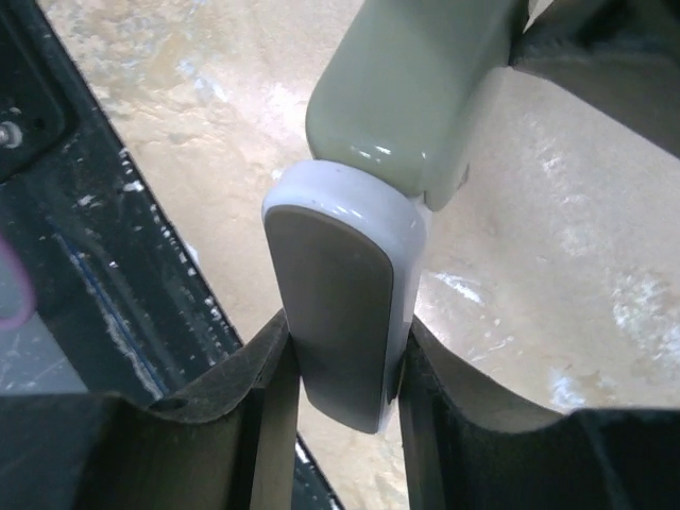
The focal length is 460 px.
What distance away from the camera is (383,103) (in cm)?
7.6

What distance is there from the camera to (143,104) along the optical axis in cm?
22.7

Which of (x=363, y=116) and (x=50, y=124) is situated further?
(x=50, y=124)

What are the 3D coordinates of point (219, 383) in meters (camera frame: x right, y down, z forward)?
(-0.022, 0.024, 0.086)

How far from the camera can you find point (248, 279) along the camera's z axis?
0.239 metres

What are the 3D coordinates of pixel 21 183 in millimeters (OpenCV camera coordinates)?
(-173, -39, 254)

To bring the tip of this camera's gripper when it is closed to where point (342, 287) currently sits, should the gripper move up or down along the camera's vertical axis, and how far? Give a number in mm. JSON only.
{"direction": "up", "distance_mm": 22}

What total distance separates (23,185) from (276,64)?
0.523 feet

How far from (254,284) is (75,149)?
116 mm

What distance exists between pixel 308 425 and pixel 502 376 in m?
0.109

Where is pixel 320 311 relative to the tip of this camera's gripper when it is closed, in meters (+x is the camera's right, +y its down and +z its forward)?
(-0.007, -0.016, -0.049)

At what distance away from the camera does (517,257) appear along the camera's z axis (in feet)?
0.648

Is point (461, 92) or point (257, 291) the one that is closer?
point (461, 92)

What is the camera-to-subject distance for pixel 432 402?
0.085 meters

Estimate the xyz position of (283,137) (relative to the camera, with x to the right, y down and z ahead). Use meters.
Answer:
(-0.026, -0.053, 0.212)

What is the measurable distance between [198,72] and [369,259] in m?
0.174

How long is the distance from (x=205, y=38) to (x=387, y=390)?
0.176 metres

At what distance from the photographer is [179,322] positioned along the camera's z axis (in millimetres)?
255

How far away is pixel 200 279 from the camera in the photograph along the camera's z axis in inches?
9.66

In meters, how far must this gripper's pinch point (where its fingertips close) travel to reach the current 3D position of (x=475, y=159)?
0.097

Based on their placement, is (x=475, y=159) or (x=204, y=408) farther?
(x=475, y=159)

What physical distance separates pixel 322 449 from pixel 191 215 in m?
0.147

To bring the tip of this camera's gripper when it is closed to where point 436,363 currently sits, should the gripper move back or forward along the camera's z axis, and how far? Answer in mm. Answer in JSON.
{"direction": "back", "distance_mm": 52}

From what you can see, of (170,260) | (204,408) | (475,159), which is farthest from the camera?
(170,260)

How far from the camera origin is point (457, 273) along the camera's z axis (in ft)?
0.679

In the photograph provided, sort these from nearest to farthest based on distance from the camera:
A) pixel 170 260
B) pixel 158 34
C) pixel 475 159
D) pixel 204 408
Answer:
pixel 204 408
pixel 475 159
pixel 158 34
pixel 170 260

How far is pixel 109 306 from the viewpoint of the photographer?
262mm
